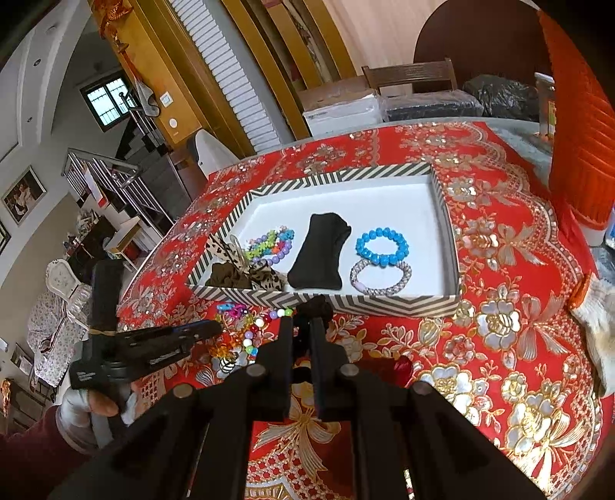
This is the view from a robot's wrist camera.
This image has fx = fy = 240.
Q1. How far is the surface at (419, 80) from me, looking through this camera? A rough figure will do.
A1. 64 centimeters

Q2. How far is the surface at (393, 218) from me, looking through this camera? A rough figure will do.
A2. 29 centimeters

Q3. How far is the surface at (132, 246) from me, looking through this camera? A rough figure will do.
A3. 273 centimeters

Q4. How far is the surface at (152, 229) from me, looking through this camera? A rough figure will do.
A4. 228 centimeters

Q5. How far is the surface at (285, 412) from me, looking through this camera? A rough figure will do.
A5. 6 centimeters

